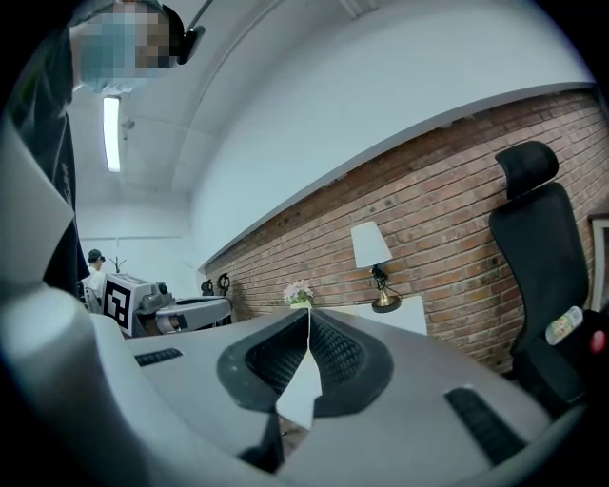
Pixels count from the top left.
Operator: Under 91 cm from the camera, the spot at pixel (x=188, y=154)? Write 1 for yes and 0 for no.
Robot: 0
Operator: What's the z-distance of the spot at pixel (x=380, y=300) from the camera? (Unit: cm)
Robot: I'd estimate 57.3 cm.
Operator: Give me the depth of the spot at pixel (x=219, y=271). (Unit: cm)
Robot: Roughly 195.1 cm from the viewpoint.
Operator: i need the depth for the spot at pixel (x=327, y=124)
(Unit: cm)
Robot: 65.7 cm.
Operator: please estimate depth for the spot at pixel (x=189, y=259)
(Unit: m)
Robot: Close to 2.433 m.
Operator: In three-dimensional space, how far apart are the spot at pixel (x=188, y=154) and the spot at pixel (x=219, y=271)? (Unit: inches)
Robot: 84.5 in or so.
